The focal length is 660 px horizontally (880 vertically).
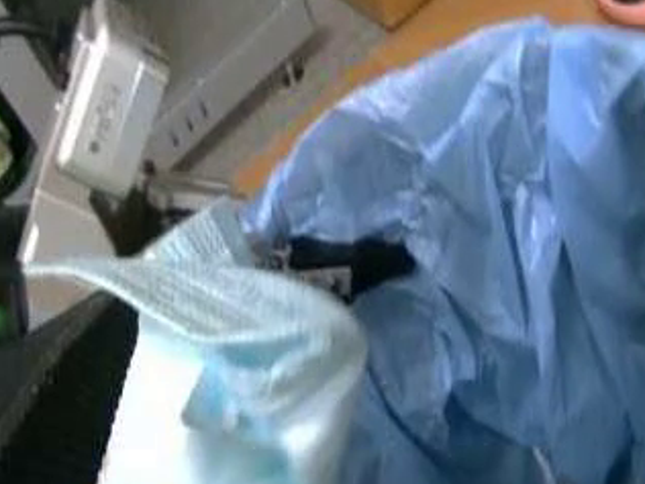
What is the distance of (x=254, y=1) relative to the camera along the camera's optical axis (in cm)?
131.6

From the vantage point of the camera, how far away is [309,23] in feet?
3.635

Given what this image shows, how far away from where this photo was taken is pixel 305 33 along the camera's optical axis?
1107 millimetres

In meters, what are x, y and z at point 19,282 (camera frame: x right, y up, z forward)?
(-0.092, -0.010, 0.205)

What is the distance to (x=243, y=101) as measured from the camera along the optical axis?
1.108m

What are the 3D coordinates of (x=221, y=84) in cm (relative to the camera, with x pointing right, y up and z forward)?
(-16.1, 18.8, 108.4)

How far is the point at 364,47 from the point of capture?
3.500 ft

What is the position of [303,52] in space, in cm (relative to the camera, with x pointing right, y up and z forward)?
(-3.0, 23.7, 112.3)

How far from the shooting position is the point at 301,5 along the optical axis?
1.095 metres

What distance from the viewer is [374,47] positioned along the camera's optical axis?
3.465 feet

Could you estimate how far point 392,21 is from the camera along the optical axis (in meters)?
1.049

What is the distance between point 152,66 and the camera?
20.5 cm
